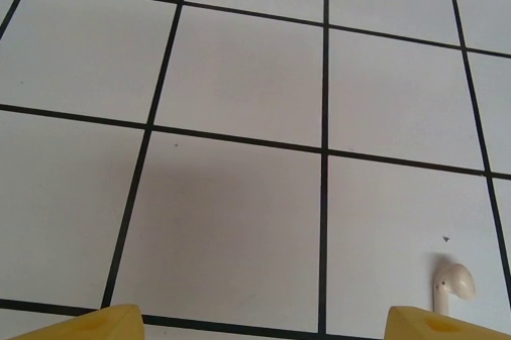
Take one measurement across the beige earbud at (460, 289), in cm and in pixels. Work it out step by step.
Actual span: about 2.0 cm
Edge pixels: (433, 289), (475, 289)
Span in the image = 475 - 433 = 42 px
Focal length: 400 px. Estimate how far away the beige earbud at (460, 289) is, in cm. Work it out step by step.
Distance from the camera = focal length * actual span / span in the image = 400 * 2.0 / 42 = 19.0 cm
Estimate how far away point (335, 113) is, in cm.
24.1
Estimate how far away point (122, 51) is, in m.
0.243
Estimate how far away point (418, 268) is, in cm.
20.5
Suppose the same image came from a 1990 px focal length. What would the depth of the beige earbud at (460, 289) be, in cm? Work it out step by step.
Distance from the camera = focal length * actual span / span in the image = 1990 * 2.0 / 42 = 94.8 cm
